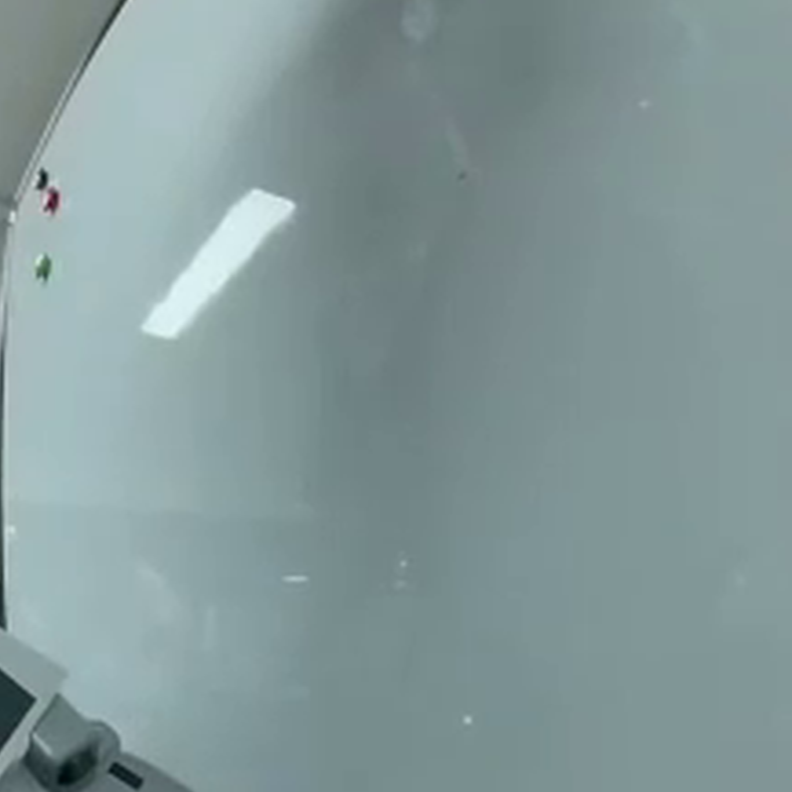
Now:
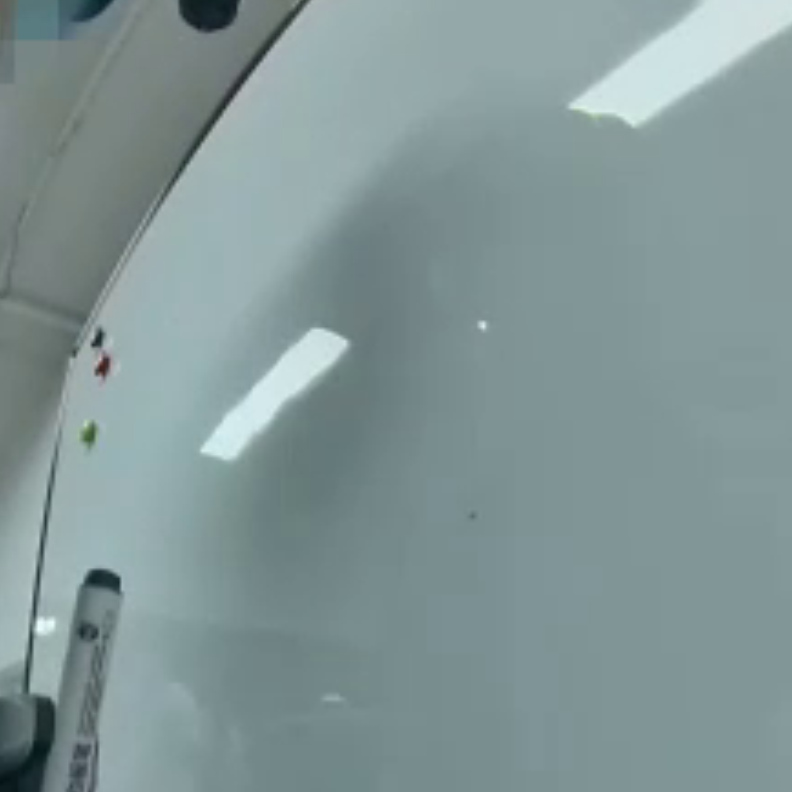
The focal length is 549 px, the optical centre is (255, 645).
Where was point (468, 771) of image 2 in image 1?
[495, 380]
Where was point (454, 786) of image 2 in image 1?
[483, 397]
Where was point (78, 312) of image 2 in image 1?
[2, 191]
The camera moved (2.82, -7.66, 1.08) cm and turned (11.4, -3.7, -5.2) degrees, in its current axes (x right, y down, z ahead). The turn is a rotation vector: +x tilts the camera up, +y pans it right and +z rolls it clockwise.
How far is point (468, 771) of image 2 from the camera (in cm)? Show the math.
In image 1: (495, 380)
Lens distortion: too large to triangulate
Depth ≈ 14.4 cm
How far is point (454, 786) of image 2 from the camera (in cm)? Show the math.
In image 1: (483, 397)
Lens distortion: too large to triangulate
Depth ≈ 14.7 cm
